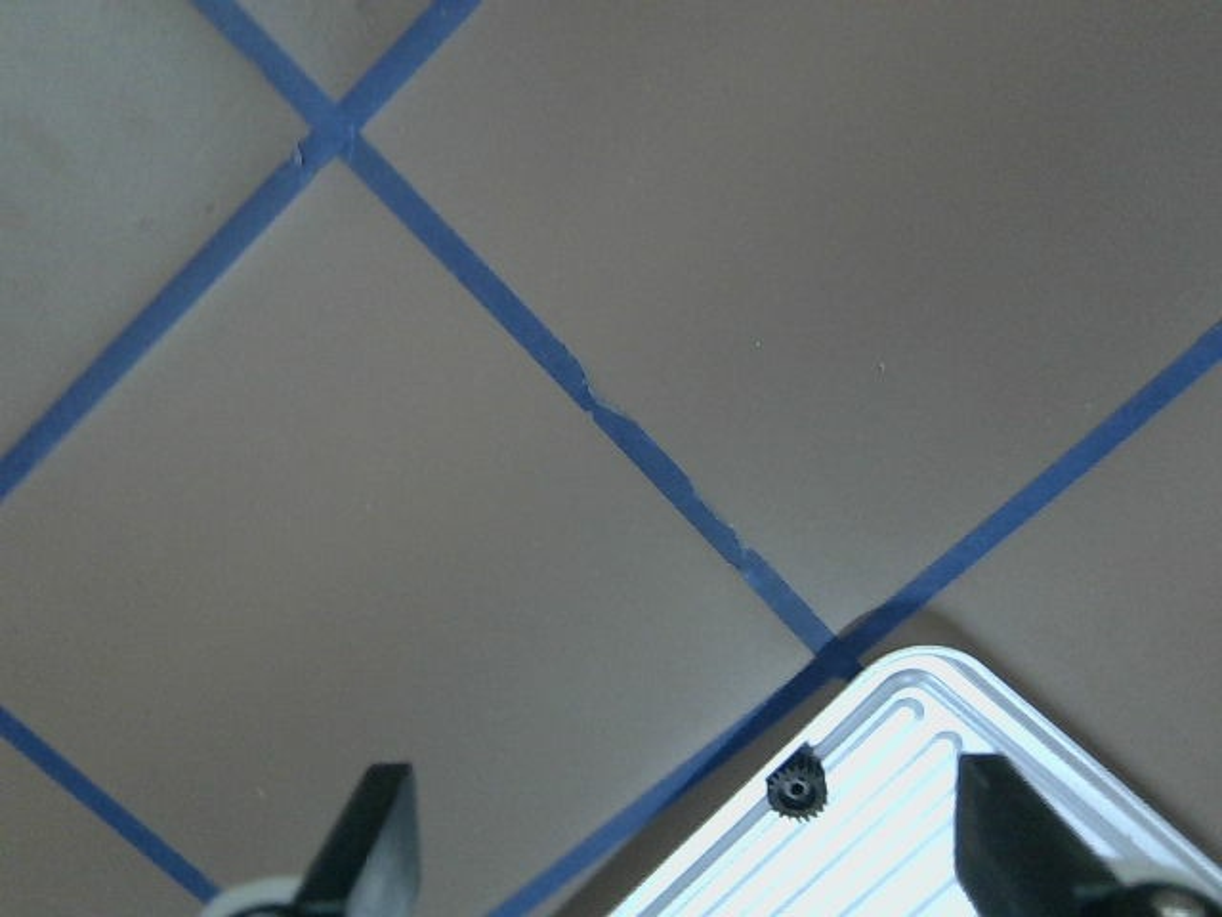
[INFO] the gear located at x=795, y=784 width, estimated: 23 millimeters
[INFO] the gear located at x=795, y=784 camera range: 318 millimeters
